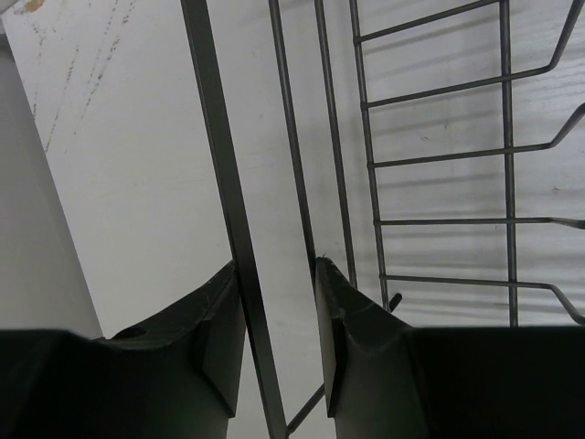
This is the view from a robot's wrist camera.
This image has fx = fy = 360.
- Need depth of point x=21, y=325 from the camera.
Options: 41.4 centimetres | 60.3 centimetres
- 41.4 centimetres
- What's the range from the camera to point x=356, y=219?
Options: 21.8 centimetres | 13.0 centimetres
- 21.8 centimetres
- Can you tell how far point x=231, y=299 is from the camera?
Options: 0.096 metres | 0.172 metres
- 0.096 metres
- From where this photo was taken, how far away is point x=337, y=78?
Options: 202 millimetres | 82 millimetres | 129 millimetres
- 202 millimetres
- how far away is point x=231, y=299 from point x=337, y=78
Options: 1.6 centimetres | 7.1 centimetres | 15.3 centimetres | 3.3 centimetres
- 15.3 centimetres
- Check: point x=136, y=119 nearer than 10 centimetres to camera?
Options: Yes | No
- No
